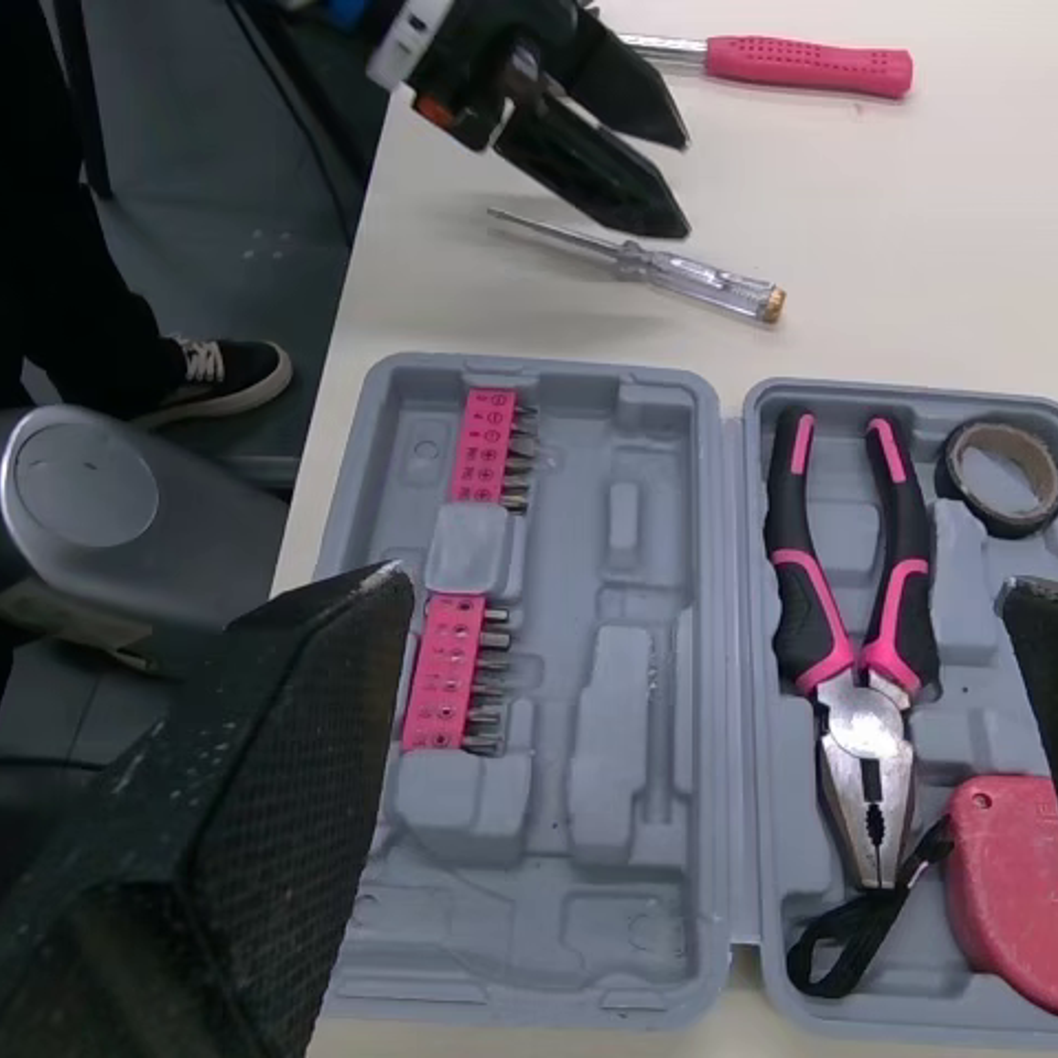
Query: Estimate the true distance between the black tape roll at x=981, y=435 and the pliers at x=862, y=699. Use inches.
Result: ~4.4 inches.
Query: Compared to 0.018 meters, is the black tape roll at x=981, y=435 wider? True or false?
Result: True.
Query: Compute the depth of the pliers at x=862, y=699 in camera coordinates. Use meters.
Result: ~0.245 meters.
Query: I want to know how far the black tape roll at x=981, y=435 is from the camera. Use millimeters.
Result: ~298 millimeters.
